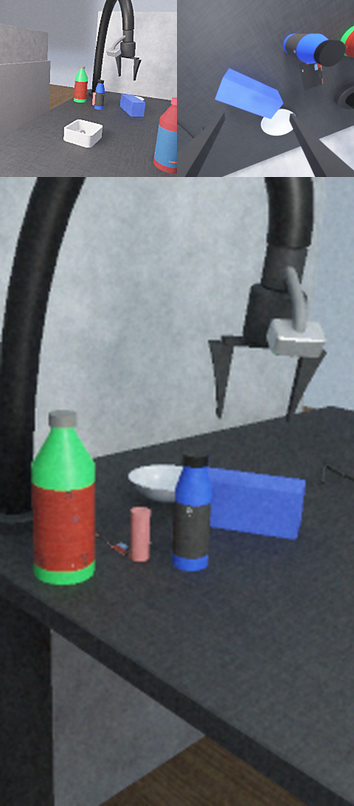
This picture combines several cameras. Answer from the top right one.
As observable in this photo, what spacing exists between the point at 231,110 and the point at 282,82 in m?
0.184

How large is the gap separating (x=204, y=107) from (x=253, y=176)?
0.525 m

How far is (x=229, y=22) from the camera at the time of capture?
0.698ft

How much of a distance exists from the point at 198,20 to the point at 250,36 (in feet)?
0.358

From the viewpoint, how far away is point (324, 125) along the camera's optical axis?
40.1cm

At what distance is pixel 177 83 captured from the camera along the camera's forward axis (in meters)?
0.256

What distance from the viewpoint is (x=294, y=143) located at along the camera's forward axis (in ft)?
1.444

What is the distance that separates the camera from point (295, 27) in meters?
0.234

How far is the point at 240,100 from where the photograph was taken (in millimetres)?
229

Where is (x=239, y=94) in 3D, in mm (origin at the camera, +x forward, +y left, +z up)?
(221, 59, -14)

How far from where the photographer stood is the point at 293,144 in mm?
442

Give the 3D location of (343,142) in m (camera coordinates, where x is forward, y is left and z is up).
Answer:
(0.480, -0.354, -0.247)

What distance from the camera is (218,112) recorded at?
318 millimetres

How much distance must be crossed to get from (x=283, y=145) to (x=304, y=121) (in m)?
0.158

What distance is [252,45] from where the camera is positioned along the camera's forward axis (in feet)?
0.783

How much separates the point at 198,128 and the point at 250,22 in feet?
1.235

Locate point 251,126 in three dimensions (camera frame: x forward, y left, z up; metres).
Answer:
(0.364, 0.052, -0.143)
